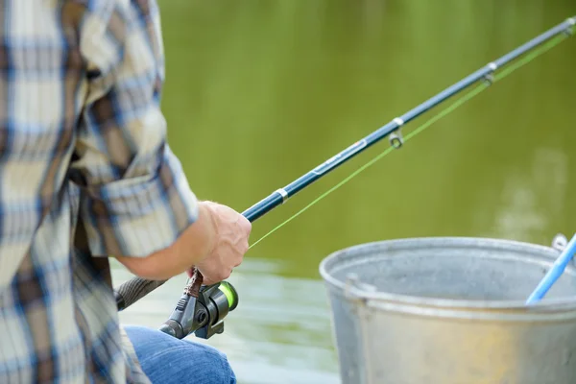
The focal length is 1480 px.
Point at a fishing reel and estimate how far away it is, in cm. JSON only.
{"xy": [201, 309], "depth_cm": 191.1}
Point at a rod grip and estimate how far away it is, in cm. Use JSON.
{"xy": [134, 291], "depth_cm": 179.6}
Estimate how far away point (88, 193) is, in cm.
146.1
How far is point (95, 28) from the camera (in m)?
1.38
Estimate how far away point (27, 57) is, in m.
1.38
